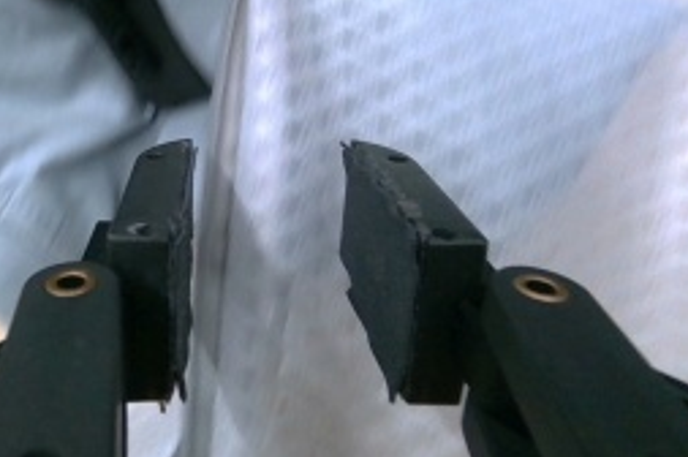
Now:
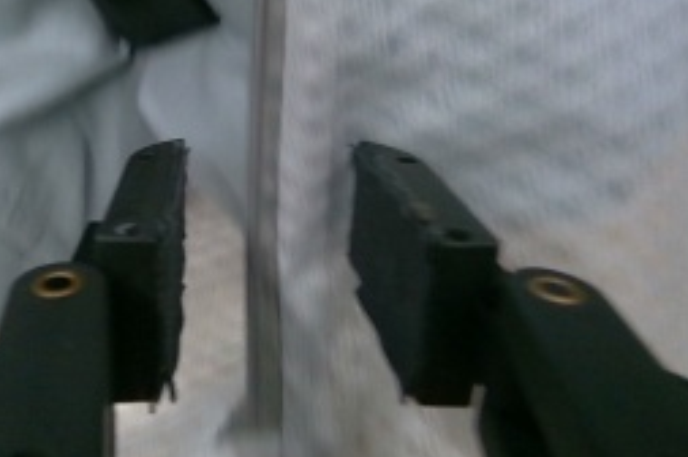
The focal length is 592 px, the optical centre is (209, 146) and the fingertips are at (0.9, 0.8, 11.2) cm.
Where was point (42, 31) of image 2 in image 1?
[84, 98]
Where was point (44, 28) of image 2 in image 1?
[86, 96]
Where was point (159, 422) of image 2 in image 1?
[169, 422]
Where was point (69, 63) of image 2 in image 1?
[104, 122]
